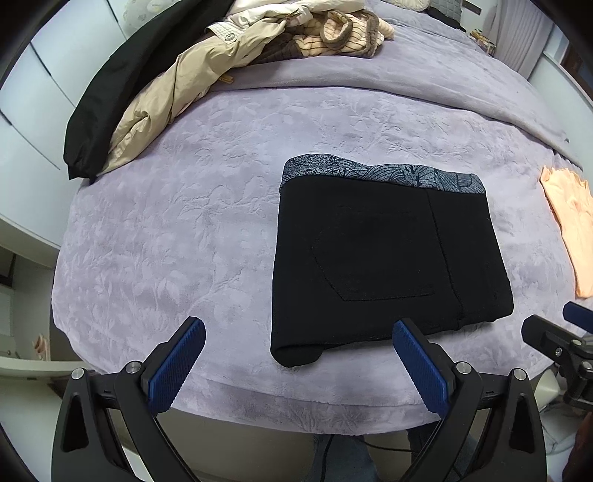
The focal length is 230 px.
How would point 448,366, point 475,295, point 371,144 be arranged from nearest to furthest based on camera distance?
point 448,366 < point 475,295 < point 371,144

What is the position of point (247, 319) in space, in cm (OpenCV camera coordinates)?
(-5.4, 7.3, 23.8)

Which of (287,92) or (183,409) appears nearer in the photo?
(183,409)

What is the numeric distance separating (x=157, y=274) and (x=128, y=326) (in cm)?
9.0

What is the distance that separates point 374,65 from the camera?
13.88 inches

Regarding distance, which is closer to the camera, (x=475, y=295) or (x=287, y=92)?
(x=475, y=295)

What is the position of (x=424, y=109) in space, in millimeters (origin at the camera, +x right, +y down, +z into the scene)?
(242, -275, 323)

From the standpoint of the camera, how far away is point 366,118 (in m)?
0.318

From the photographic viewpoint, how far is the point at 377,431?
18.7 centimetres

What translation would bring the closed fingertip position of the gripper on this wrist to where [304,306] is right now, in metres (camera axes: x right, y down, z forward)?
(0.006, 0.009, 0.052)

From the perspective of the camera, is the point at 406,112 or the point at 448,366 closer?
the point at 448,366

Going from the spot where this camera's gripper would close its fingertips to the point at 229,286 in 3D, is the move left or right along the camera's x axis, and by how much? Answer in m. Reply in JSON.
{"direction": "left", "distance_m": 0.078}

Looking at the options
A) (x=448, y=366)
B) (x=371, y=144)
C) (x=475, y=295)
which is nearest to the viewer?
(x=448, y=366)

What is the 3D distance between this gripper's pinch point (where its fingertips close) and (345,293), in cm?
6.9

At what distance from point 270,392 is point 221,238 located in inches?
7.54

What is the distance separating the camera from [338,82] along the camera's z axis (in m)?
0.348

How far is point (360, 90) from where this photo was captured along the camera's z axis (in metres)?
0.348

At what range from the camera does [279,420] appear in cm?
20.0

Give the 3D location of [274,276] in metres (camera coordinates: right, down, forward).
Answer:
(-0.020, 0.020, 0.198)

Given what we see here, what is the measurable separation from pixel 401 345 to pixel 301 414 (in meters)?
0.172

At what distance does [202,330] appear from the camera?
0.355ft

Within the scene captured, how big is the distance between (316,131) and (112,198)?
0.382m

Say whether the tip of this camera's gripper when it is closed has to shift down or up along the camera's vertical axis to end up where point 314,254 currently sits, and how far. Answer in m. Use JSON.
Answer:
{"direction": "up", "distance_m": 0.034}

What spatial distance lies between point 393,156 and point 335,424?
14.33 inches

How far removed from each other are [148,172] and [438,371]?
452 millimetres

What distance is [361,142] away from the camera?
310mm

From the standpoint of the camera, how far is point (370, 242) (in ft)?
0.666
